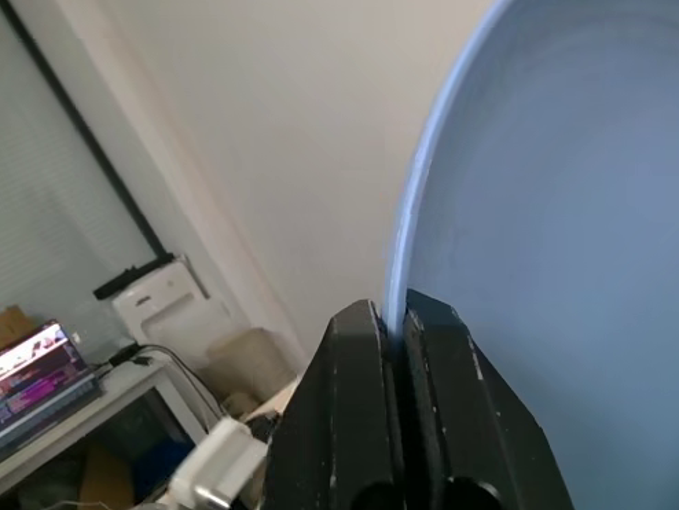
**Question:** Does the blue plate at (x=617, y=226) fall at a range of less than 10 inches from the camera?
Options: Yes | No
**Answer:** Yes

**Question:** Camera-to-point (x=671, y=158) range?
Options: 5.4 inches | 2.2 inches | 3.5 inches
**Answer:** 5.4 inches

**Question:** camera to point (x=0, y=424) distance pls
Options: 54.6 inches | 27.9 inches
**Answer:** 54.6 inches

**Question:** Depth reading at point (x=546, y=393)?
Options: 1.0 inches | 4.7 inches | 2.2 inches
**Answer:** 4.7 inches

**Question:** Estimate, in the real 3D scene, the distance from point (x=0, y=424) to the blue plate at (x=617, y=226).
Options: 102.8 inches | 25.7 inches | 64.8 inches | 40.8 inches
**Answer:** 64.8 inches

